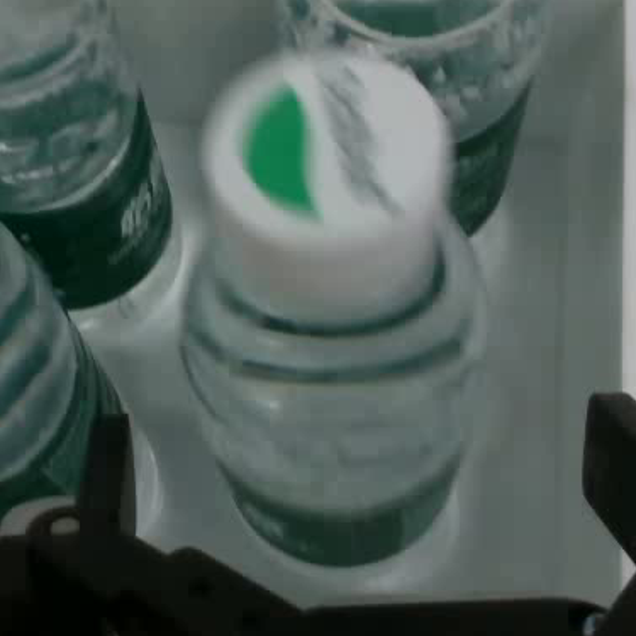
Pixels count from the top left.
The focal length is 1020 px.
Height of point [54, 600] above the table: 0.175m
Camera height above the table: 0.307m
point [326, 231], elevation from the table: 0.188m
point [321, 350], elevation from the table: 0.156m
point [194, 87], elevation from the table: 0.026m
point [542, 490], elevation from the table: 0.000m
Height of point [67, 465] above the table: 0.077m
